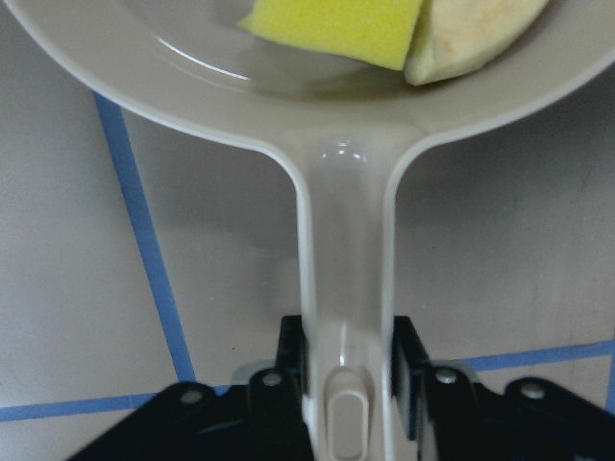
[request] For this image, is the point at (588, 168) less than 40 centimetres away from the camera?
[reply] yes
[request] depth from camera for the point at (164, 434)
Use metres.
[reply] The camera sees the point at (164, 434) at a depth of 0.090 metres.
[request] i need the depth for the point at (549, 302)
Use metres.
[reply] The distance from the camera to the point at (549, 302) is 0.230 metres.
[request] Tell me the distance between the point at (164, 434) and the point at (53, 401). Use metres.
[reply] The segment joining the point at (164, 434) and the point at (53, 401) has a length of 0.203 metres.
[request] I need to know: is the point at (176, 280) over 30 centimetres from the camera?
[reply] no
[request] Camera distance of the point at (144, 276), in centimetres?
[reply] The camera sees the point at (144, 276) at a depth of 22.1 centimetres.
